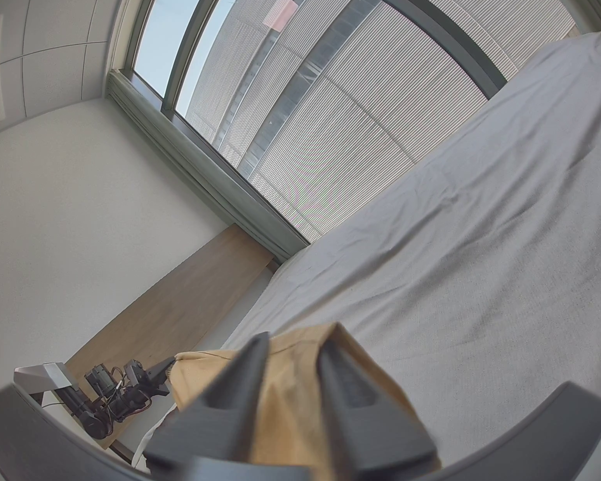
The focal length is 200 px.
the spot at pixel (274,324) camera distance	66 centimetres
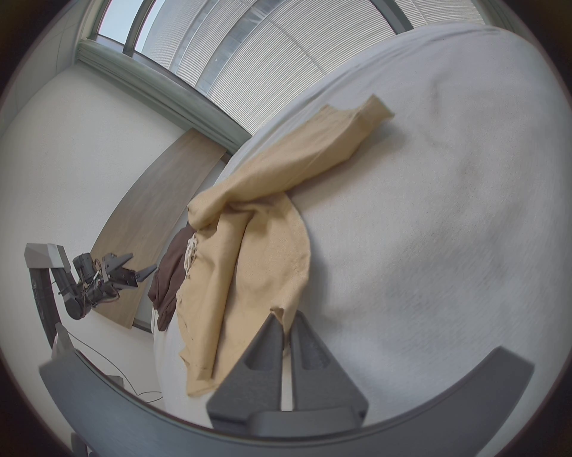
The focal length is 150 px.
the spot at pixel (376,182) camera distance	9 centimetres
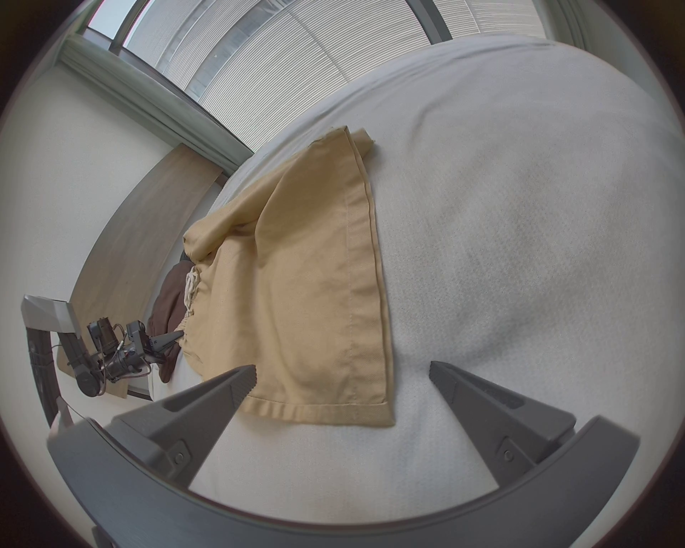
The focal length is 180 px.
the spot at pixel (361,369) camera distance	9 centimetres
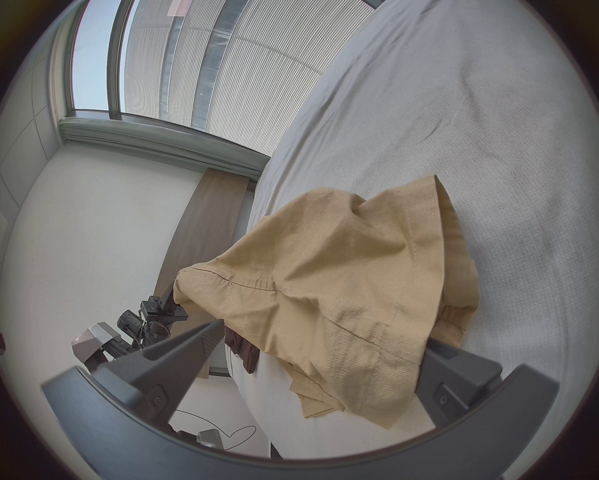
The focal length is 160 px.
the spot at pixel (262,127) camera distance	108 centimetres
